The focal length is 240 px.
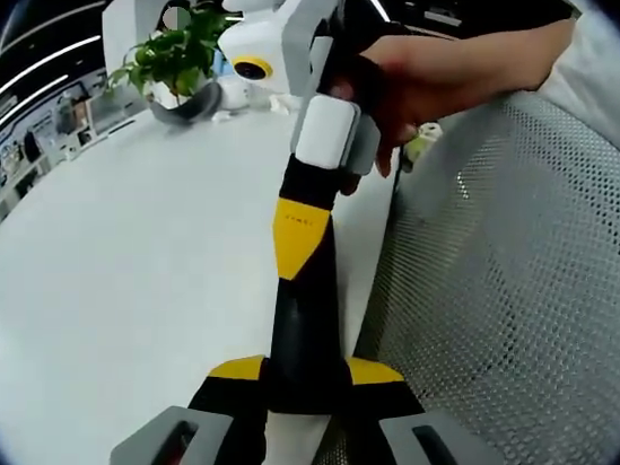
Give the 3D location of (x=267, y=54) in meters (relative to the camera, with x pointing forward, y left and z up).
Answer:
(0.108, 0.024, 0.102)

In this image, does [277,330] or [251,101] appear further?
[251,101]

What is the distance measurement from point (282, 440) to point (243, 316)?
8.3 centimetres

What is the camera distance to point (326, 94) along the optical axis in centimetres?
8.9

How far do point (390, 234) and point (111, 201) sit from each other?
36.3cm

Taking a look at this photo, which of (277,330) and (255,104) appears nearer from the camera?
(277,330)

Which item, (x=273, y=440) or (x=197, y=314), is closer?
(x=273, y=440)

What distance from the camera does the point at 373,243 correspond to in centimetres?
19.0

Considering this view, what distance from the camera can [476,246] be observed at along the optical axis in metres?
0.123

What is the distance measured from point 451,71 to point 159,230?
0.889ft

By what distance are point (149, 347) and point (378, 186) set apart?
0.851 feet

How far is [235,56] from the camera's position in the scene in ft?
0.370

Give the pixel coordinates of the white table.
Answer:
(104,287)

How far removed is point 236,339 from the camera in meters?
0.132

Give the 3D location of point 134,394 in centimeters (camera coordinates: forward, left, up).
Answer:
(9.4, 11.2, -10.2)

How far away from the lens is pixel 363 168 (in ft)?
0.355

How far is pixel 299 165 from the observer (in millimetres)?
98

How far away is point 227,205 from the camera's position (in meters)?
0.229
